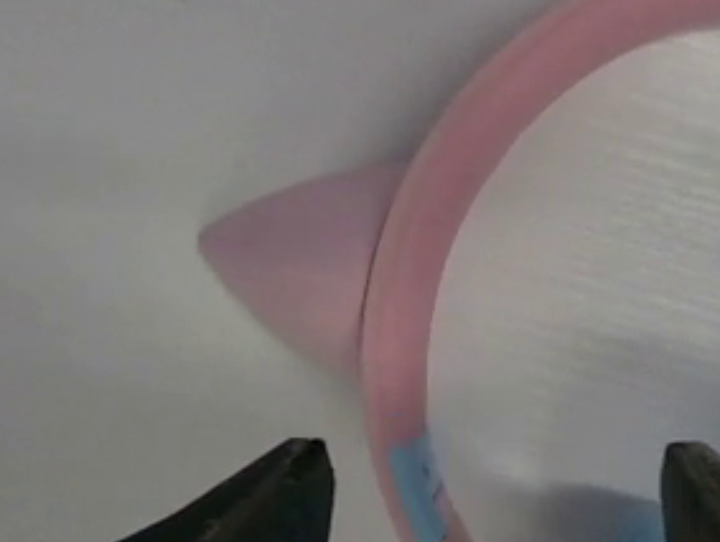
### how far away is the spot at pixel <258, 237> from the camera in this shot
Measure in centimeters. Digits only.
22.1

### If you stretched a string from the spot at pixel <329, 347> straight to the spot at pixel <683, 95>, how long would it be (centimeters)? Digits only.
9.4

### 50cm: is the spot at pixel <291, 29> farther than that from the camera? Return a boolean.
False

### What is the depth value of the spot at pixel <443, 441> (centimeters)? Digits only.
22.6

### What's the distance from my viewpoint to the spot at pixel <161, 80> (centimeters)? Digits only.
21.7

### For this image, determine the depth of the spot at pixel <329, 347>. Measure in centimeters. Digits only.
22.4

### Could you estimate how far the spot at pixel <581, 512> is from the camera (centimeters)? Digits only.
22.6

